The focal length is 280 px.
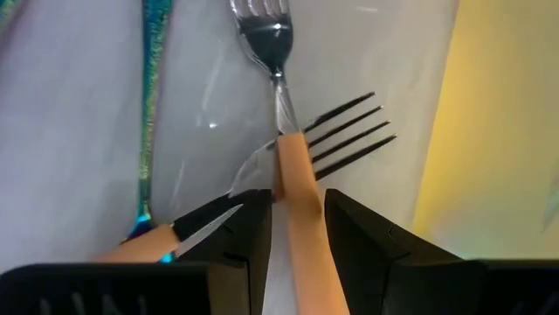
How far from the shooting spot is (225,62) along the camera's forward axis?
11.2 cm

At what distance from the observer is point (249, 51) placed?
0.11 meters

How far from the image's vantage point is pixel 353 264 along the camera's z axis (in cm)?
8.2

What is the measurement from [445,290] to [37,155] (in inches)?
5.03

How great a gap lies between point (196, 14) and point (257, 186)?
0.234 feet

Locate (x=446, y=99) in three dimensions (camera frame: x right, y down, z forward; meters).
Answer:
(0.076, -0.027, 0.128)

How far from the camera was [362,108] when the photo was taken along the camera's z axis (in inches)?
4.79

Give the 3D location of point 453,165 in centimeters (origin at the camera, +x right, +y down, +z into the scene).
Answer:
(7.8, 0.4, 12.8)

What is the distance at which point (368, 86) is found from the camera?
122 millimetres

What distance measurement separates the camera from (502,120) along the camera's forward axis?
132 millimetres

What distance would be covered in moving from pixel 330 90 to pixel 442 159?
0.196 feet

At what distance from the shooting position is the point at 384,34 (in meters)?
0.12

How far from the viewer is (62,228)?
101 mm

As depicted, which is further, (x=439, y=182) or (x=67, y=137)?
(x=439, y=182)

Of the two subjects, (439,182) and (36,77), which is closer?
(36,77)

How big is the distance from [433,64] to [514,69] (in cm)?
4.1
